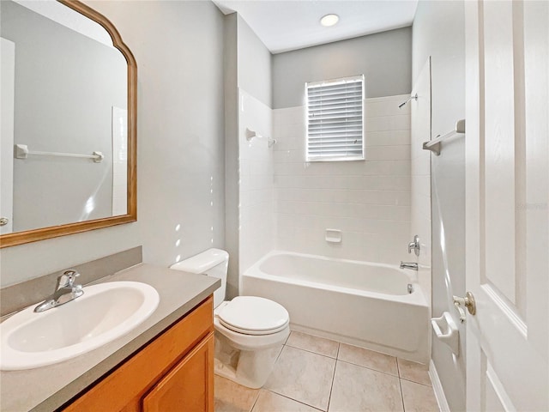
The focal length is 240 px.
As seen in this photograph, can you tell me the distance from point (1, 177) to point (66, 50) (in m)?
0.59

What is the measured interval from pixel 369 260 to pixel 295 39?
241 cm

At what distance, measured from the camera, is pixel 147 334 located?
0.75 meters

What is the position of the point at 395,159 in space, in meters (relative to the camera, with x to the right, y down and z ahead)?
(1.20, -0.46, 2.40)

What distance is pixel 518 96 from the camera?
1.56 ft

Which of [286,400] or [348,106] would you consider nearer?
[286,400]

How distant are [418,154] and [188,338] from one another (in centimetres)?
212

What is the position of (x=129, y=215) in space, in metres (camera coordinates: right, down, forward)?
(-0.77, 0.05, 1.29)

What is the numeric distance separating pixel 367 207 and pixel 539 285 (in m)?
2.18

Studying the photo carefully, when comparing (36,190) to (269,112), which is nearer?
(36,190)

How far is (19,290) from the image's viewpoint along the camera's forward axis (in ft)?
2.86

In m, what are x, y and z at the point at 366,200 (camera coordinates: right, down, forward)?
(0.96, -0.06, 2.52)

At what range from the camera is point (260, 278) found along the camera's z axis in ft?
7.18

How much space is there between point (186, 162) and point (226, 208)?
2.00 ft

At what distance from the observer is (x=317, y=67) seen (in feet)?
8.63

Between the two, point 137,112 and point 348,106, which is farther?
point 348,106

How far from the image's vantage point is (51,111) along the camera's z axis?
974mm

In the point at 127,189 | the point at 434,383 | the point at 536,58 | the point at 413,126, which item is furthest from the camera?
the point at 413,126

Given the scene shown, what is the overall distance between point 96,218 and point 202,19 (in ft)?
5.45

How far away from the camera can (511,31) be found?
19.4 inches

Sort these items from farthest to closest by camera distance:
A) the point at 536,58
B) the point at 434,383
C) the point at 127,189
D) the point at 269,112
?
the point at 269,112 > the point at 434,383 > the point at 127,189 > the point at 536,58

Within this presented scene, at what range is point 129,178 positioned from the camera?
1.28 meters

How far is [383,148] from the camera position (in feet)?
8.00
